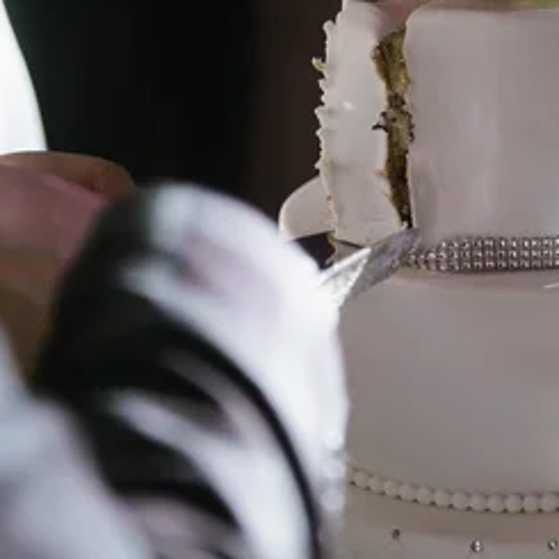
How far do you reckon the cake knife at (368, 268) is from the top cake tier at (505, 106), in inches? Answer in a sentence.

The cake knife at (368, 268) and the top cake tier at (505, 106) sit about 4.6 inches from each other.

